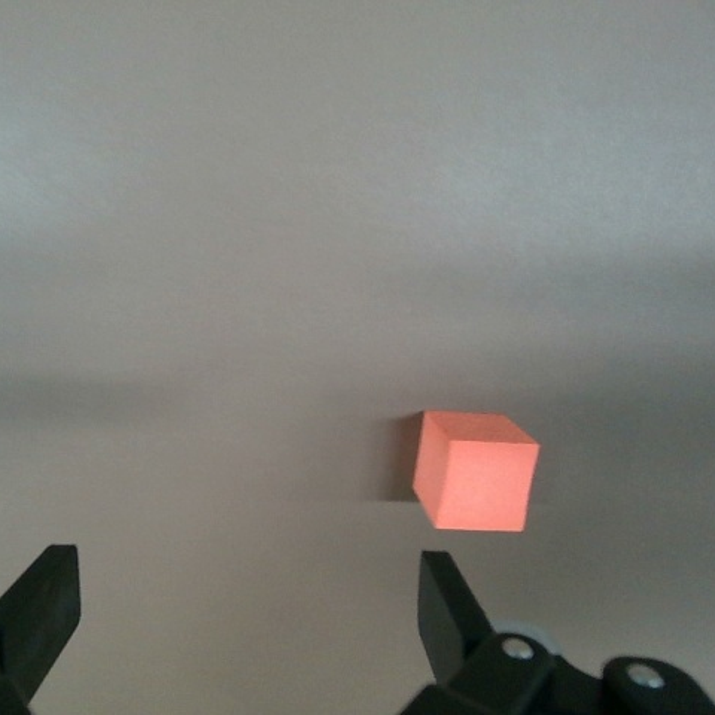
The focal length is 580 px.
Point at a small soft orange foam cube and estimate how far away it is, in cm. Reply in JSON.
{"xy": [475, 458], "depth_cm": 36.2}
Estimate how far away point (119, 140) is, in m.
0.366
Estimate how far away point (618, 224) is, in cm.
39.1
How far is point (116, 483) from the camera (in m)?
0.422
